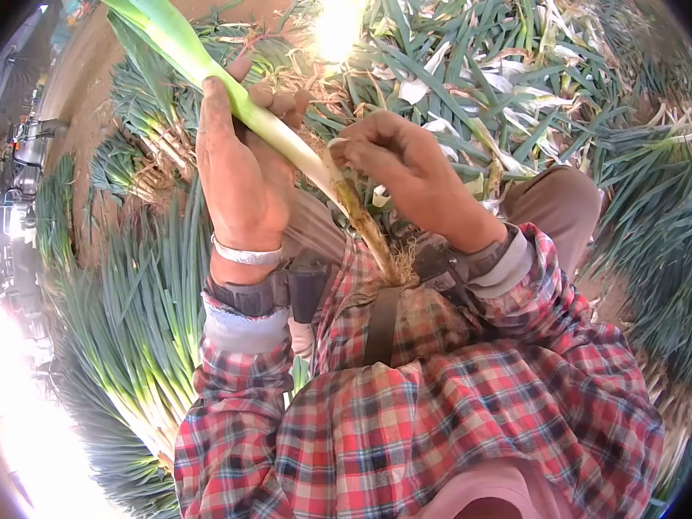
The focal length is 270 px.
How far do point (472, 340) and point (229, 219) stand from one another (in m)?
0.262

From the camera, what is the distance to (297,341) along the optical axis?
17.60 inches

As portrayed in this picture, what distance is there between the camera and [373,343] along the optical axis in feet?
0.979

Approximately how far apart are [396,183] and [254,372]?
0.205 meters

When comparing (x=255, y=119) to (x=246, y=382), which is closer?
(x=255, y=119)

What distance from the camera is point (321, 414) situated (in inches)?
8.34

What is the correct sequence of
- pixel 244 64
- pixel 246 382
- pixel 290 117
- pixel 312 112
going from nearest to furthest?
pixel 244 64 → pixel 290 117 → pixel 246 382 → pixel 312 112

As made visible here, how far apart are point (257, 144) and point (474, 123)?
1.892ft

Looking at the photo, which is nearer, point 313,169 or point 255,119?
point 255,119

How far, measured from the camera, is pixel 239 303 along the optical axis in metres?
0.198

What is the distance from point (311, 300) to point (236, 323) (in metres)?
0.065

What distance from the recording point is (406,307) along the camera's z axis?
1.094 ft

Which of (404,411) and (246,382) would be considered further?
(246,382)

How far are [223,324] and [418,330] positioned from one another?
0.208 metres

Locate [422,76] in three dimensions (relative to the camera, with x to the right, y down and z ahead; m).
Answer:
(0.199, -0.481, 0.557)

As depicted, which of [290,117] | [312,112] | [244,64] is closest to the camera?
[244,64]

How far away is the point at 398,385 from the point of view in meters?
0.182

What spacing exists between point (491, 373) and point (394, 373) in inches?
3.39

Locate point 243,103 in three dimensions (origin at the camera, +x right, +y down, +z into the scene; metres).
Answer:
(-0.076, -0.114, 0.161)

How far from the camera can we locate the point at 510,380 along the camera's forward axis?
17.6 cm

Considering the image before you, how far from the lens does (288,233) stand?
0.382m

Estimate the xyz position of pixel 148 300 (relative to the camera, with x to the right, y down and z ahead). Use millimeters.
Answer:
(-626, 132, 669)

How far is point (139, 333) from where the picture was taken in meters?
0.655
